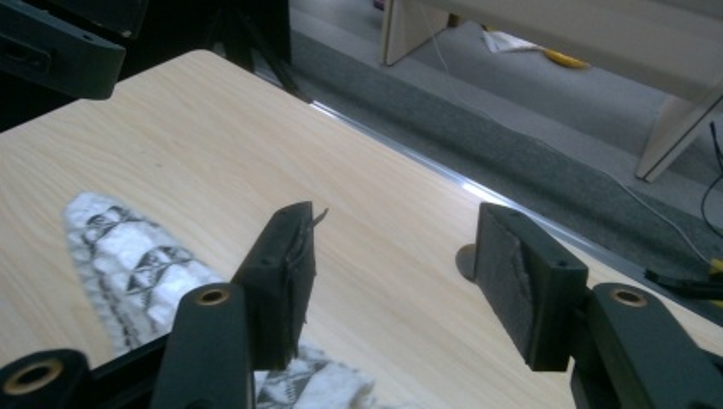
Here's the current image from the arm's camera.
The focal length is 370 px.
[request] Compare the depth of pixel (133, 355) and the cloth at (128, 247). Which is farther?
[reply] the cloth at (128, 247)
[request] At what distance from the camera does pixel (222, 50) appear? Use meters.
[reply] 1.54 meters
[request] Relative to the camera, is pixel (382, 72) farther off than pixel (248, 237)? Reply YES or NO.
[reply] YES
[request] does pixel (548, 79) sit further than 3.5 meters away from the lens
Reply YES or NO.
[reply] NO
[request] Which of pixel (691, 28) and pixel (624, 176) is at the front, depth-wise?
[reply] pixel (691, 28)
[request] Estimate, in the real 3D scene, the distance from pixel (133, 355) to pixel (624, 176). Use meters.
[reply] 1.71 meters
